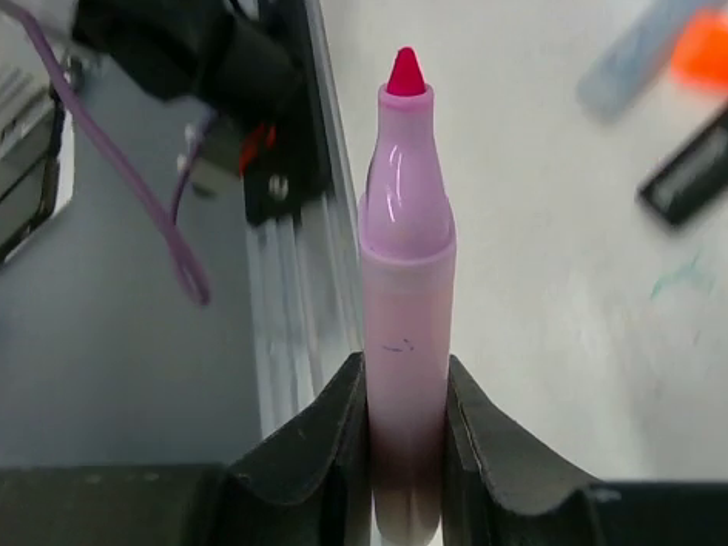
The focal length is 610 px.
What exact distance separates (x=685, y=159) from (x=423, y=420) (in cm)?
18.5

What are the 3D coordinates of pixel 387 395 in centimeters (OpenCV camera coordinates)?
(0.4, 2.1, 10.3)

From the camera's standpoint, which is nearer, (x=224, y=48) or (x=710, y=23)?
(x=710, y=23)

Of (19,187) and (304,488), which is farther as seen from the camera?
(19,187)

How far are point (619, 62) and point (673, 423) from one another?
0.512ft

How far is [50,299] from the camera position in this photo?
23.70 inches

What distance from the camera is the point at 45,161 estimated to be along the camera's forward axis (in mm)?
672

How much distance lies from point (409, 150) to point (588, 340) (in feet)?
0.639

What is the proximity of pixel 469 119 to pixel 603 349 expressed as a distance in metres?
0.148

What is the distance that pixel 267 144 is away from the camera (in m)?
0.419

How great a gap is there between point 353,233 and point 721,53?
0.674 feet

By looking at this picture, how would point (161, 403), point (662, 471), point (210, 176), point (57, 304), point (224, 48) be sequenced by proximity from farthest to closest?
point (57, 304) → point (210, 176) → point (161, 403) → point (224, 48) → point (662, 471)

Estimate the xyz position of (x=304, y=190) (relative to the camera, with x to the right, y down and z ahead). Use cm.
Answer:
(-3.6, -5.1, 38.2)

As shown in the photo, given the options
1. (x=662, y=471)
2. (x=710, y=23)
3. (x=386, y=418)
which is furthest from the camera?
(x=710, y=23)

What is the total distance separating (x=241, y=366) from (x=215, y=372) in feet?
0.085

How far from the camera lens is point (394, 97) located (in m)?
0.079

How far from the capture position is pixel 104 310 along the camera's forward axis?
52.7cm

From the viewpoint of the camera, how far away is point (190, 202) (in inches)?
19.25

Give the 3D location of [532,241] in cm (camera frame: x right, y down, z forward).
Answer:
(7.9, -1.5, 28.0)

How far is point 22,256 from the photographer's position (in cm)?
68.1

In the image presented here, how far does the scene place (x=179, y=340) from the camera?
1.458 ft

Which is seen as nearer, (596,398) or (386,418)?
(386,418)

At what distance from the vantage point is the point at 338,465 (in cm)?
7.9
